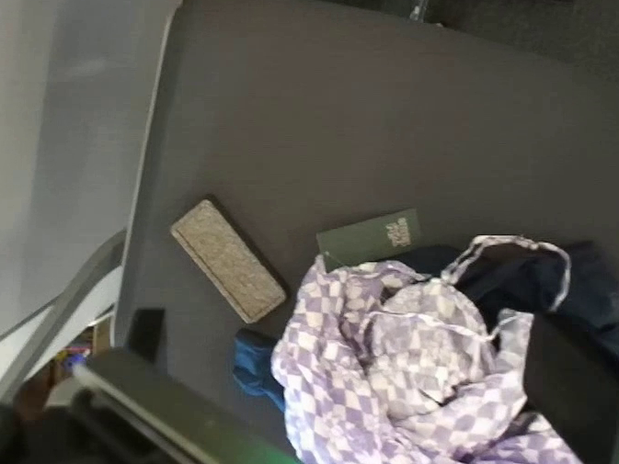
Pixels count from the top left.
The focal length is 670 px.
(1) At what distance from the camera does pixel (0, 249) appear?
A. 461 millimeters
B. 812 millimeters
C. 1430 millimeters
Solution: B. 812 millimeters
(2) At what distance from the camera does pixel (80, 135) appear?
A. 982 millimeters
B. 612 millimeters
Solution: A. 982 millimeters
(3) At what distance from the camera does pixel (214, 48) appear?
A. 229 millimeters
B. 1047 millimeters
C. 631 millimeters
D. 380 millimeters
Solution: C. 631 millimeters
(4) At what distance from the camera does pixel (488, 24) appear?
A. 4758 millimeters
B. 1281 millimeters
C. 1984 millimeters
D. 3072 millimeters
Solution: B. 1281 millimeters
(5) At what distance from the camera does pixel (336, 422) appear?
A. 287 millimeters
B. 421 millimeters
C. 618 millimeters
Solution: C. 618 millimeters
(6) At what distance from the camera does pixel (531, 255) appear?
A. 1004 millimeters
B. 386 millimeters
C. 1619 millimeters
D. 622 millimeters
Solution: D. 622 millimeters
